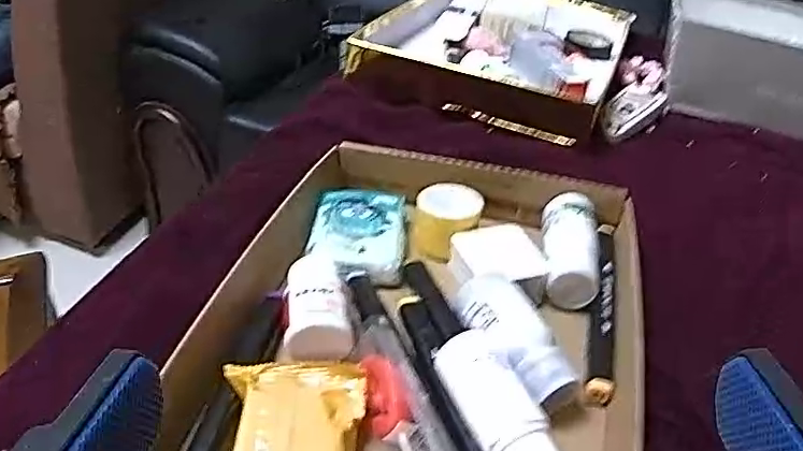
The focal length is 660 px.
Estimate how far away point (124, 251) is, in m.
1.481
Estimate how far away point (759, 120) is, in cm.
59.5
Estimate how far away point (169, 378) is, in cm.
26.4
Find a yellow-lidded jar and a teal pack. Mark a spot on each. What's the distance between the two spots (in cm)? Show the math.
Yellow-lidded jar: at (450, 216), depth ≈ 38.9 cm
Teal pack: at (360, 228), depth ≈ 38.9 cm
Gap in the image plane ≈ 5.4 cm
Depth gap = 38.9 − 38.9 = 0.0 cm
Distance = √(gap in the image plane² + depth gap²) = √(5.4² + 0.0²) = 5.4 cm
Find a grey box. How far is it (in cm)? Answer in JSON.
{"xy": [785, 77], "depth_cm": 56.3}
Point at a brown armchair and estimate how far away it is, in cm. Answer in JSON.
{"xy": [129, 2], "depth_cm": 132.8}
